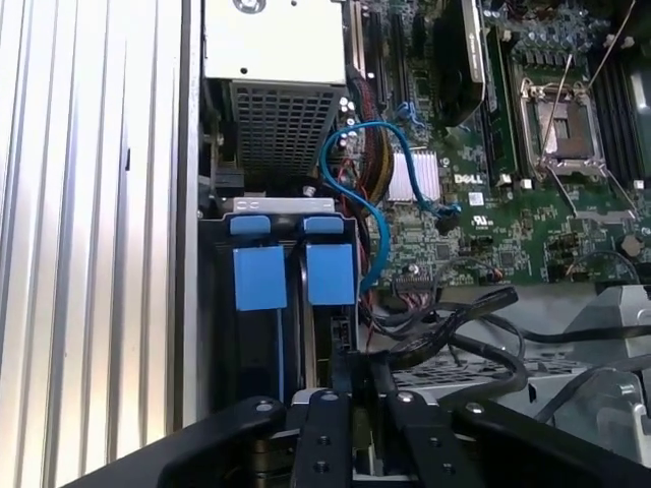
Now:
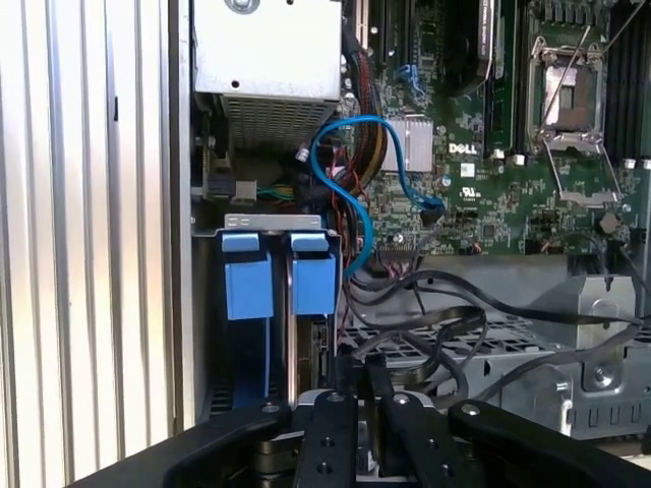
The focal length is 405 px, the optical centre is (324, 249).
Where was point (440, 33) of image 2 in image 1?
[433, 77]
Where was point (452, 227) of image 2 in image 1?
[468, 255]
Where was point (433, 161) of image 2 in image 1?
[441, 191]
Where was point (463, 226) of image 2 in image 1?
[479, 254]
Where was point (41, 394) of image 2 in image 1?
[22, 462]
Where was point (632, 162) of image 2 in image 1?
[640, 182]
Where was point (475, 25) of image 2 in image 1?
[465, 55]
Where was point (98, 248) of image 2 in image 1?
[101, 292]
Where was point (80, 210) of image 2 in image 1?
[86, 253]
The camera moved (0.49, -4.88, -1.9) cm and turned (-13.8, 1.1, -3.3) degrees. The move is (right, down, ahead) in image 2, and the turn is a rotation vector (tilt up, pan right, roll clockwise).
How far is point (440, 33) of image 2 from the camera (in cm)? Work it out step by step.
In image 1: (433, 77)
Lens distortion: small
Corrected for the turn = (433, 77) rotated by (13.8, -1.1, 3.3) degrees = (454, -45)
Parallax in y = -45 - 33 = -78 px
Pixels from centre = -45 - 249 = -294 px
Depth = (focal length * move down - pixels from centre * move ahead) / parallax = (405 * (-4.88) - (-294) * (-1.9)) / (-78) = (-1976.4 - 558.6) / (-78) = -2535 / (-78) = 32.5 cm
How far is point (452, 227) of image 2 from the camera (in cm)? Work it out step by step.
In image 1: (468, 255)
Lens distortion: small
Corrected for the turn = (468, 255) rotated by (13.8, -1.1, 3.3) degrees = (465, 165)
Parallax in y = 165 - 227 = -62 px
Pixels from centre = 165 - 249 = -84 px
Depth = (focal length * move down - pixels from centre * move ahead) / parallax = (405 * (-4.88) - (-84) * (-1.9)) / (-62) = (-1976.4 - 159.6) / (-62) = -2136 / (-62) = 34.5 cm
